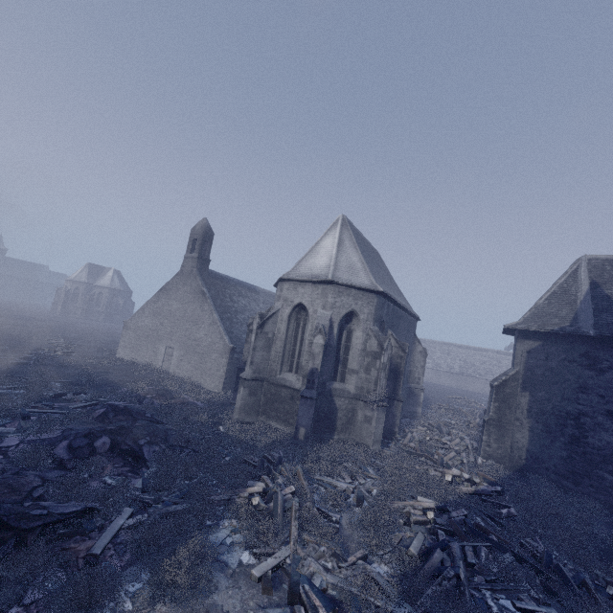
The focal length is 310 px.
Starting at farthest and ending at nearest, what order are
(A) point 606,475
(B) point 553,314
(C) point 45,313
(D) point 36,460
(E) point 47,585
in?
(C) point 45,313
(B) point 553,314
(A) point 606,475
(D) point 36,460
(E) point 47,585

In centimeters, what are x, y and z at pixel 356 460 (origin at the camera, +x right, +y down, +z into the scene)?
(202, 618, 1232)

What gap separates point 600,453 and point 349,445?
1031 cm

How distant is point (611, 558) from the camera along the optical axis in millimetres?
9016

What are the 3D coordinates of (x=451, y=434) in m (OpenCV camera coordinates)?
(8.83, 7.78, 18.64)

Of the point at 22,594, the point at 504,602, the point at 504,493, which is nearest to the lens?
the point at 22,594

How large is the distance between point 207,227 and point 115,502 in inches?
874

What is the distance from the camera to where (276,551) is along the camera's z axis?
21.7 feet

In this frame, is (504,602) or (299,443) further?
(299,443)

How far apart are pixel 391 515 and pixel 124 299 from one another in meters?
78.3

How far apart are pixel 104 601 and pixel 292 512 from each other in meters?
3.98

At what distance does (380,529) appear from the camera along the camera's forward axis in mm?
7930

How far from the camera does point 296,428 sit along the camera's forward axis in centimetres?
1302

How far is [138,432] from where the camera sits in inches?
405

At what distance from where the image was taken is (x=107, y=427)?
10.1 meters

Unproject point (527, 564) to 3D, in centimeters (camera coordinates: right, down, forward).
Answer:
(542, 634, 753)

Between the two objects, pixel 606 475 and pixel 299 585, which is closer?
pixel 299 585

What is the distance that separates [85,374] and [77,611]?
57.9 feet

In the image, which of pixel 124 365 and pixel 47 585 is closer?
pixel 47 585

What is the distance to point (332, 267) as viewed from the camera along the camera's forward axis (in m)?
15.4

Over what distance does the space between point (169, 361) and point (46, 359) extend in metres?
7.74

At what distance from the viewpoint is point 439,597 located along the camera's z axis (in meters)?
5.79

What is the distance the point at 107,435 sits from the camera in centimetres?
977
